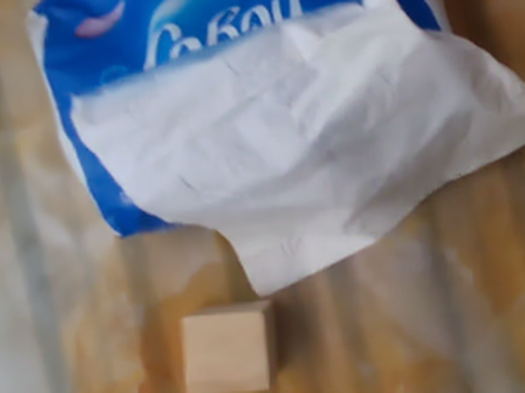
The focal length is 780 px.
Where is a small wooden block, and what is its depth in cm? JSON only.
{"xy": [225, 331], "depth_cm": 28.7}
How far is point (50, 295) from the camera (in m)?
0.32
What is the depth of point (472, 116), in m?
0.28
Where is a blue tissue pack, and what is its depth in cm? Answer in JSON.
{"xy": [156, 11], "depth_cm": 26.9}
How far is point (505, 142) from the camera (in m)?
0.30
